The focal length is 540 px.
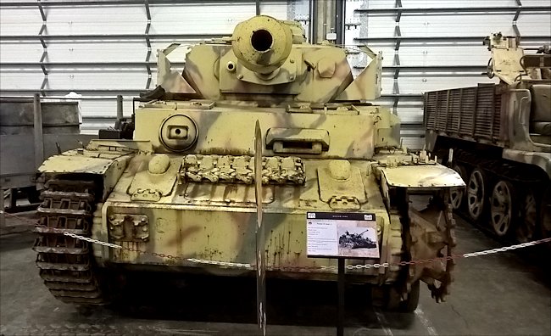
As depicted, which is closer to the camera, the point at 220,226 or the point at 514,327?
the point at 220,226

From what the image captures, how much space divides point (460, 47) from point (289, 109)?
898cm

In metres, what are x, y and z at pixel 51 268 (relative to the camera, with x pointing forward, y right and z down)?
(4.26, -1.77, 0.79)

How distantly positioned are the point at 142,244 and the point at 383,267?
6.23ft

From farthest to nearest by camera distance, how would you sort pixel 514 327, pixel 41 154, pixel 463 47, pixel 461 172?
1. pixel 463 47
2. pixel 461 172
3. pixel 41 154
4. pixel 514 327

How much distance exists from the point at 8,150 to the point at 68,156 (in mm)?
3574

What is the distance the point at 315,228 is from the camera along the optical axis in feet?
11.5

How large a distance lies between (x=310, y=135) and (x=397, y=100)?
862 centimetres

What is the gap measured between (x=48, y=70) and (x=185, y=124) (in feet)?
33.2

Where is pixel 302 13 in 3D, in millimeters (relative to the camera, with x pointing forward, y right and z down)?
(12555, 622, -3605)

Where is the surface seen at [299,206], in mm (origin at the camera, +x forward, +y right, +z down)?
(4207, 189, 301)

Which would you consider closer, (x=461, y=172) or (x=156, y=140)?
(x=156, y=140)

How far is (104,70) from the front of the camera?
43.6ft

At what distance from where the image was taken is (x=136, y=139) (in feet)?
16.3

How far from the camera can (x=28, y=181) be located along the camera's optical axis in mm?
7684

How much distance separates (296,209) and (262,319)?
1130mm

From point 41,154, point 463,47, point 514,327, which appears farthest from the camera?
point 463,47

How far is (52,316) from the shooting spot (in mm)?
5090

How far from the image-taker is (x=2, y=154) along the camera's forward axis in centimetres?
741

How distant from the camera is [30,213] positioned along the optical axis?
9.63m

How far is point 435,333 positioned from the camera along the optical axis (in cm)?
488

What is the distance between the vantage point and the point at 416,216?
4.23 metres

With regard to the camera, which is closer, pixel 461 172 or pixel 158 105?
pixel 158 105
